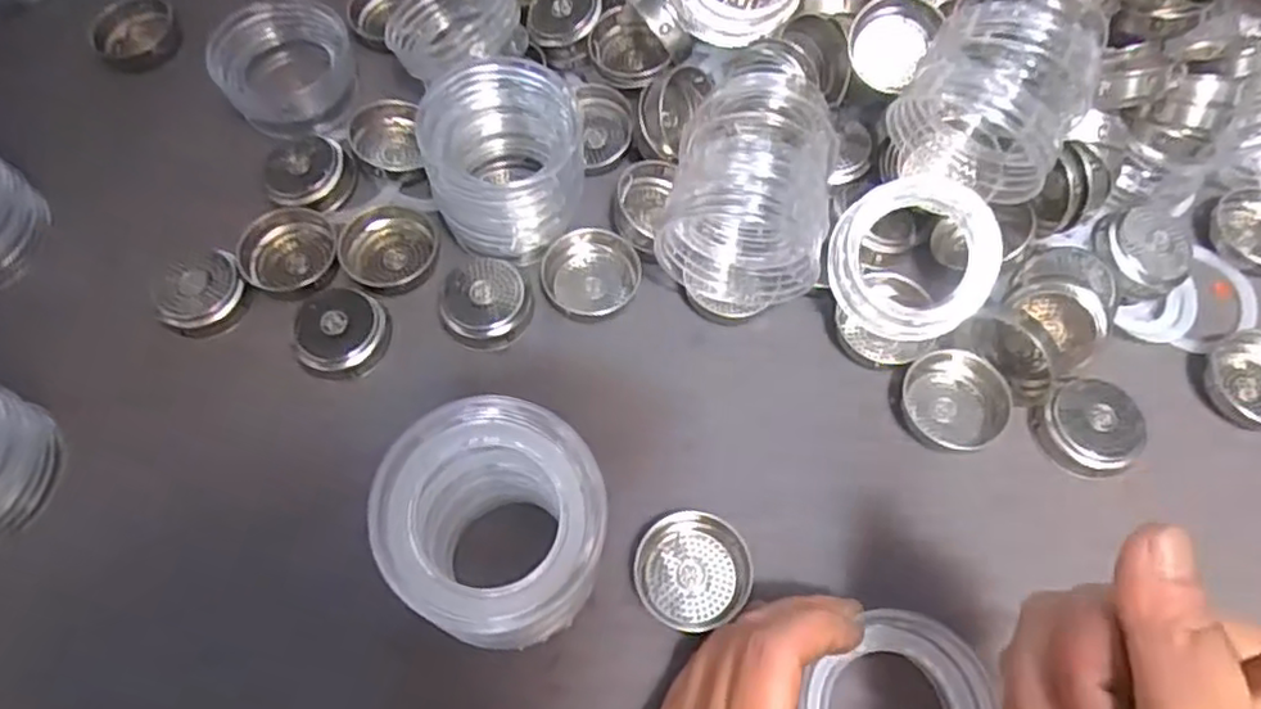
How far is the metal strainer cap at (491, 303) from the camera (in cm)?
37.6
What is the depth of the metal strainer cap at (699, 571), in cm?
32.2
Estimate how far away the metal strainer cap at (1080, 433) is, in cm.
34.7
